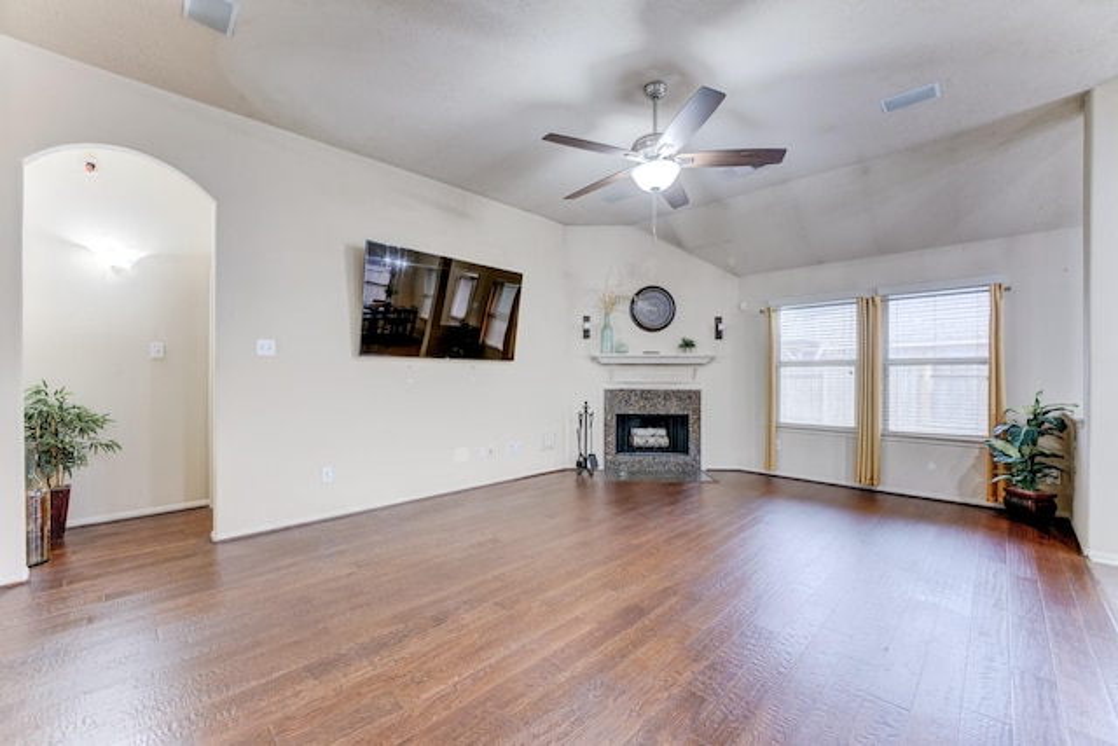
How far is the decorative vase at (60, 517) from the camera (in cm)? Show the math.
Opposite edges: (60, 486), (60, 541)
True size ≈ 37.9 cm
Apparent size = 541 - 486 = 55 px
Focal length ≈ 490 px
Distance = focal length * true size / apparent size = 490 * 37.9 / 55 = 337.7 cm
